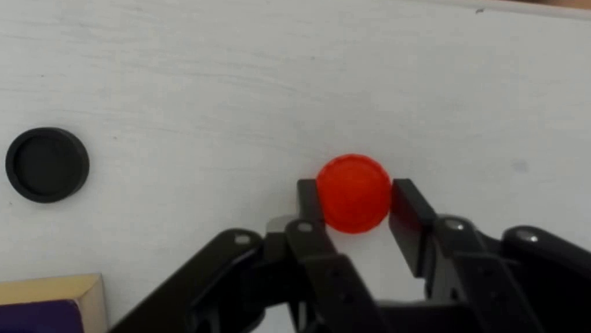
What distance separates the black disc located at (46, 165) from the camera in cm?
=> 17.5cm
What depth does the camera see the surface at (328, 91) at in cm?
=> 18.2cm
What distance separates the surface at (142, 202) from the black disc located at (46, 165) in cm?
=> 4.2cm
